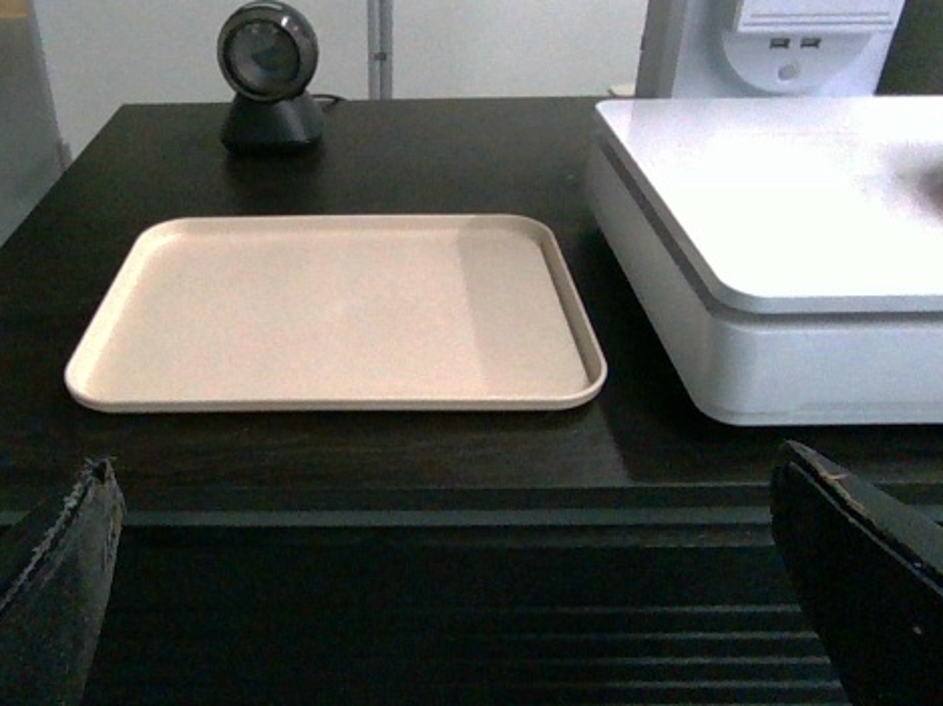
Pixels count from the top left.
- how much further does the gripper need to advance to be level with the beige tray at <397, 310>
(in mm)
- Approx. 365 millimeters
- Give me the side offset to the black-topped checkout at <342, 582>, measured from the fingertips. (in mm)
- Left by 19 millimeters
- How far forward, along the gripper's axis, is the black-topped checkout at <342, 582> from the tips of the jaws, in mm?
- Approx. 199 millimeters
